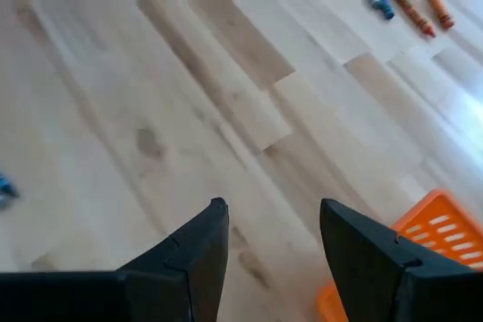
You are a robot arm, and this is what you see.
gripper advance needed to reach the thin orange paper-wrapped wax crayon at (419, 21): 256 millimetres
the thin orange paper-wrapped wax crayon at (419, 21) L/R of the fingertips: right
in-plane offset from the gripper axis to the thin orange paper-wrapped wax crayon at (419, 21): 174 millimetres to the right, 88 millimetres up
